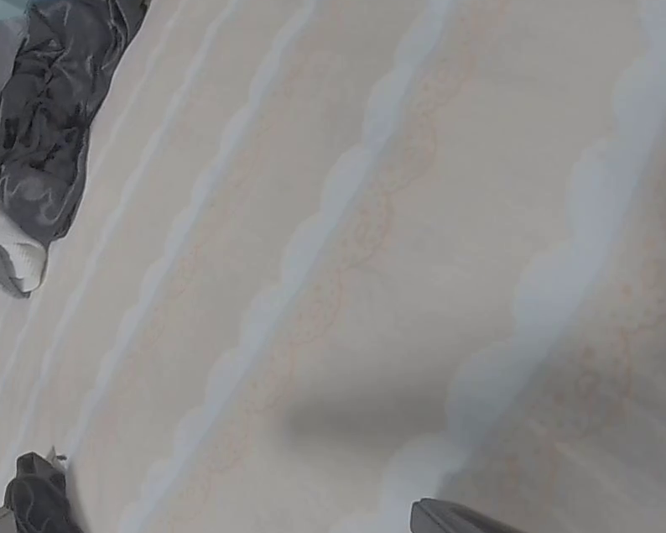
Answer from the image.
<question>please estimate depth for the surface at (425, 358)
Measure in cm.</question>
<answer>Looks like 11.9cm.</answer>
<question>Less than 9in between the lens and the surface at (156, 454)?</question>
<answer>yes</answer>
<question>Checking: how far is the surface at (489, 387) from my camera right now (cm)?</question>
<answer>Maybe 10.8cm.</answer>
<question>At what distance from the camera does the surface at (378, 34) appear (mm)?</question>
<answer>Depth: 165mm.</answer>
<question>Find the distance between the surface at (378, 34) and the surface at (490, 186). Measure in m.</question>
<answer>About 0.082m.</answer>
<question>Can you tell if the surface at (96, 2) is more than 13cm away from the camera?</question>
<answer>yes</answer>
